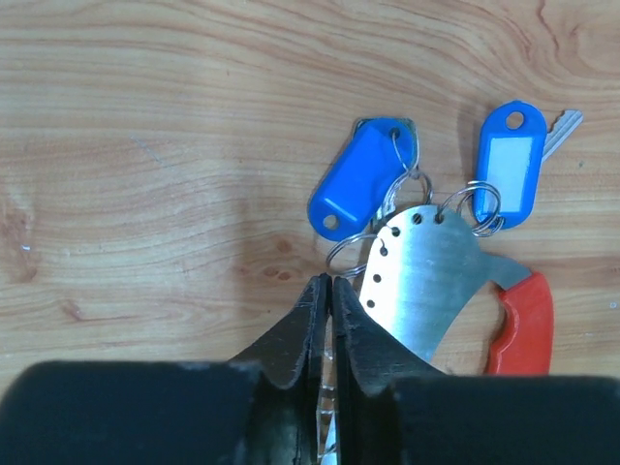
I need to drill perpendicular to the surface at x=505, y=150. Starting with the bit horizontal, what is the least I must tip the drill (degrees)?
67°
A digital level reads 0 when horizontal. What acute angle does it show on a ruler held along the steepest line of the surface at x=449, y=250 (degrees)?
1°
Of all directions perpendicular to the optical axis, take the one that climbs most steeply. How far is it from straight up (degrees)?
79°
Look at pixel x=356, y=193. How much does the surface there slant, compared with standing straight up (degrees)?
89°
